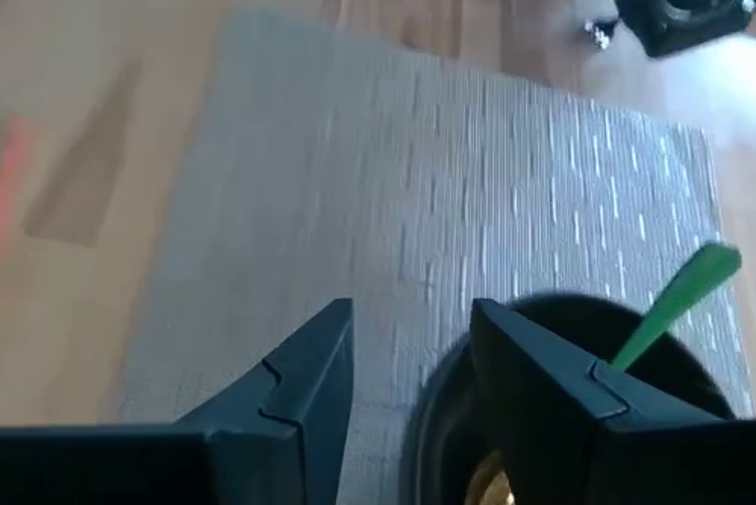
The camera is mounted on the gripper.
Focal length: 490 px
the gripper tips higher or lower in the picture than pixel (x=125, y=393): Higher
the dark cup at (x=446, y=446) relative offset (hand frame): Right: 0.024 m, down: 0.114 m and forward: 0.081 m
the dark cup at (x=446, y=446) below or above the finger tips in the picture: Below
